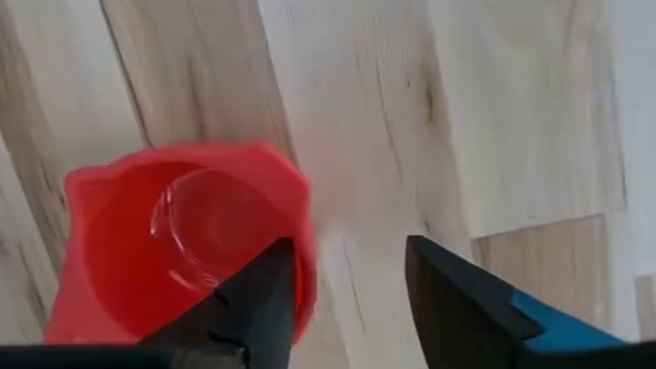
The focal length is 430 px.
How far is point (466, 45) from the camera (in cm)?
11.6
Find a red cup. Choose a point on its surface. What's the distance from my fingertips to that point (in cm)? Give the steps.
Where the fingertips would meet: pixel (356, 254), depth ≈ 10.9 cm
Red cup: pixel (181, 210), depth ≈ 12.9 cm
Forward = object depth − fingertip depth = 12.9 − 10.9 = 2.0 cm
Right of the fingertips ≈ -5.1 cm
Down from the fingertips ≈ -1.0 cm
Total distance = √(forward² + right² + down²) = √(2.0² + (-5.1)² + (-1.0)²) = 5.6 cm
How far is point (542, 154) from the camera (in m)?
0.120
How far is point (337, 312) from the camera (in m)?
0.137
